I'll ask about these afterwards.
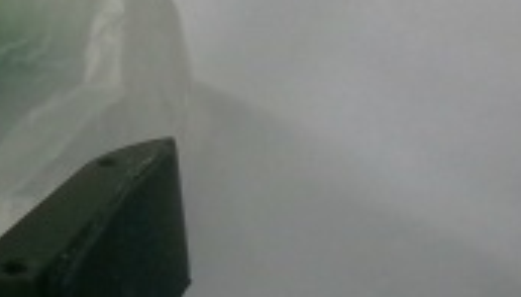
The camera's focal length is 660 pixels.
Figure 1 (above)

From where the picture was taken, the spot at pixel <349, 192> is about six inches away.
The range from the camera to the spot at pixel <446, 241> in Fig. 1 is six inches.
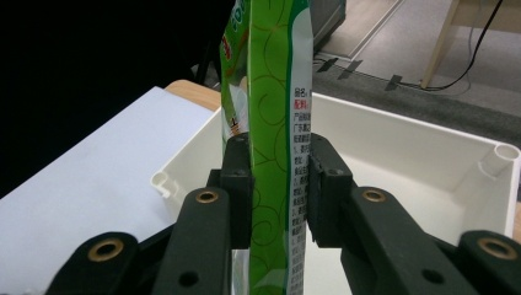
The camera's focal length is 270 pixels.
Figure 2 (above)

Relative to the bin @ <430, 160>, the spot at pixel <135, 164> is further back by five inches.
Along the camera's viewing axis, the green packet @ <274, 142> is three inches out.
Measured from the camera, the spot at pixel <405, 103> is fifty-four inches away.
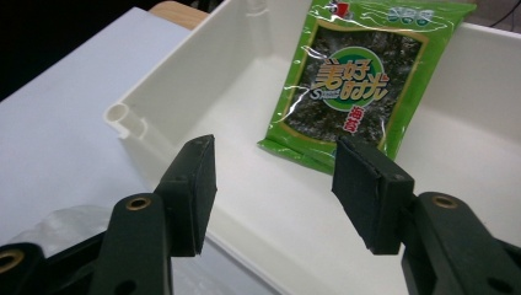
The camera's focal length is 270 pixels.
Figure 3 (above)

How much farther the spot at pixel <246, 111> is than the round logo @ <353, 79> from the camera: three inches.
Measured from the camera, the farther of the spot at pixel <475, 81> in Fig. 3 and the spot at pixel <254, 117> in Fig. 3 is the spot at pixel <254, 117> in Fig. 3.
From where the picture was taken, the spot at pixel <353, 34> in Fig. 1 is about seven inches away.
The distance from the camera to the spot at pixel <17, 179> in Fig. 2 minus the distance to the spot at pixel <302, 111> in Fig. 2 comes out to thirty-six inches.
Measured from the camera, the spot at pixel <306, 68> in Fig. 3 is nine inches away.
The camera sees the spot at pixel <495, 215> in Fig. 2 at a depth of eight inches.
